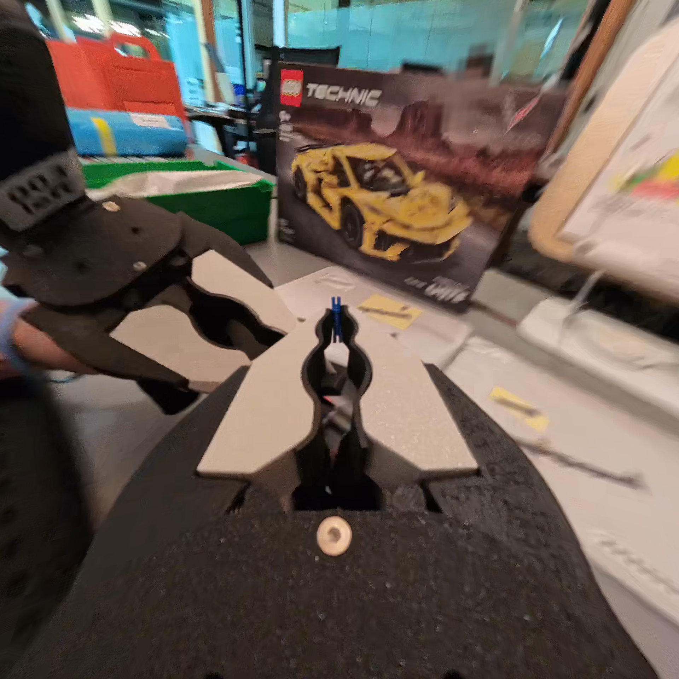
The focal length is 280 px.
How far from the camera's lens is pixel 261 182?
1.697 ft

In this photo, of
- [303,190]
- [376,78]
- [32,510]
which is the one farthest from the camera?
[303,190]

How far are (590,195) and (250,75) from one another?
5.917m

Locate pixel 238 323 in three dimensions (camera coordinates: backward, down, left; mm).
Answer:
(-156, -9, 55)

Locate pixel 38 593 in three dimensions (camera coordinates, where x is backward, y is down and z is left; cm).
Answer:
(-14.2, 12.7, 15.1)

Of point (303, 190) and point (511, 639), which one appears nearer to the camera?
point (511, 639)

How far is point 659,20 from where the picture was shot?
2.155m

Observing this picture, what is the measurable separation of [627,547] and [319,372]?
28.4cm

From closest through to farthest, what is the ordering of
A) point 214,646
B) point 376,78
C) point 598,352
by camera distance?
1. point 214,646
2. point 376,78
3. point 598,352

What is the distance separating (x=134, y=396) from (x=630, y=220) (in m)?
0.532

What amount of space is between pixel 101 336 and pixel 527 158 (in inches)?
16.45

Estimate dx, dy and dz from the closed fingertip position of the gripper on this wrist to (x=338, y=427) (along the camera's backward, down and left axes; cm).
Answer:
(-10.2, 9.4, 0.0)

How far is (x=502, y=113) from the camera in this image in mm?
311

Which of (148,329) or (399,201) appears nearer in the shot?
(148,329)

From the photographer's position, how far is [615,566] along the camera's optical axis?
20.1 cm

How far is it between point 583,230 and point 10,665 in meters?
0.542

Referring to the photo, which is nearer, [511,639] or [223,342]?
[511,639]

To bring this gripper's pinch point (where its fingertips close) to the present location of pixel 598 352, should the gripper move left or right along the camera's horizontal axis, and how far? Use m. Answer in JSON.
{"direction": "right", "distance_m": 0.361}

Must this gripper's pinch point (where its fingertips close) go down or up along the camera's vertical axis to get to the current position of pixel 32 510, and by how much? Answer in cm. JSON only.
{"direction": "down", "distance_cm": 11.6}

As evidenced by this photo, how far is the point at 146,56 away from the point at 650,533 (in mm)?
1656

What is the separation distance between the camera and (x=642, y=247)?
0.983 feet

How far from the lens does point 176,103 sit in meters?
1.099

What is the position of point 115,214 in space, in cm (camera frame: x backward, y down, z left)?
(-14.5, -6.4, 11.4)

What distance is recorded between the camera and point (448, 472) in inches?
2.51

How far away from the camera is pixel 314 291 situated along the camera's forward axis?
439 mm

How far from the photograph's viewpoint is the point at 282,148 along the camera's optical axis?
0.468 m

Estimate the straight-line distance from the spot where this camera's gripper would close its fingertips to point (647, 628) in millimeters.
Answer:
277
